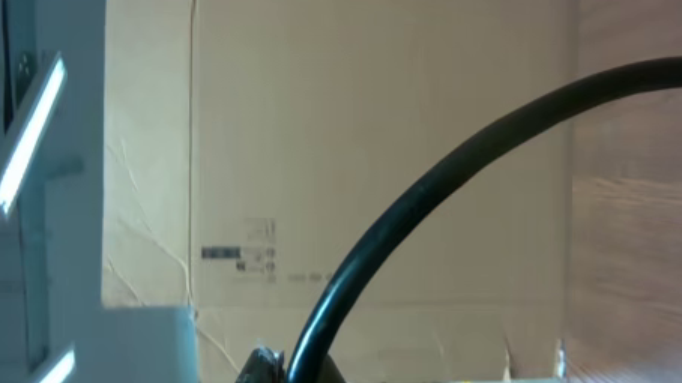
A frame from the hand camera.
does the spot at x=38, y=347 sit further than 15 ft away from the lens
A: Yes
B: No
B
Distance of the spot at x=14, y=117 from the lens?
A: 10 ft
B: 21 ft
A
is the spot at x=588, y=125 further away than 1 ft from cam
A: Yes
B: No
A
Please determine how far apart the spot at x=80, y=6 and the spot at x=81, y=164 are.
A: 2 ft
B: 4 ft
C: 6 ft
B
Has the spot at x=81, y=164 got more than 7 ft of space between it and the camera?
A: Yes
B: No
A
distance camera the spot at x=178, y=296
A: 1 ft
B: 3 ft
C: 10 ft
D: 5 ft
B
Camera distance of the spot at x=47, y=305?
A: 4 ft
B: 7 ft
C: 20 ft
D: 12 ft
D
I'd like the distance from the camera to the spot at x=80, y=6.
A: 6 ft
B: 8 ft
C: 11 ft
C
